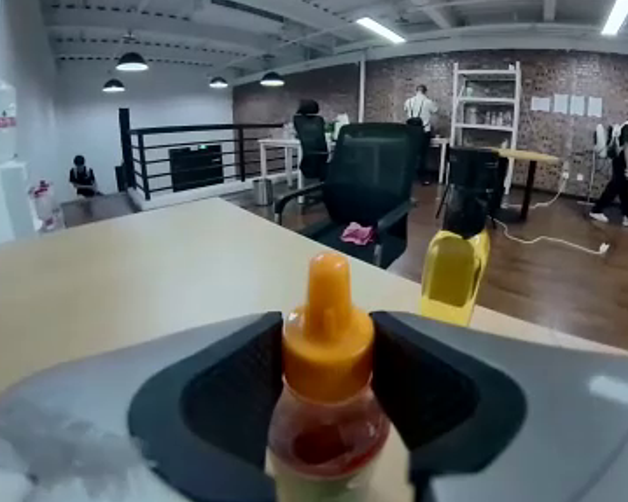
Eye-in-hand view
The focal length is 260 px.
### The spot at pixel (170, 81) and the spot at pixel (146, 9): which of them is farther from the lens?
the spot at pixel (170, 81)

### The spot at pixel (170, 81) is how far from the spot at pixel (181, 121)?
0.98 m

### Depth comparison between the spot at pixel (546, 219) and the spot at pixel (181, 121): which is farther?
the spot at pixel (181, 121)

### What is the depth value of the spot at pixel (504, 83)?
2.96 m

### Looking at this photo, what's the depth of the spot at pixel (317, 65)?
4.67 m

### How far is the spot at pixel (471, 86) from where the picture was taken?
3.27 m

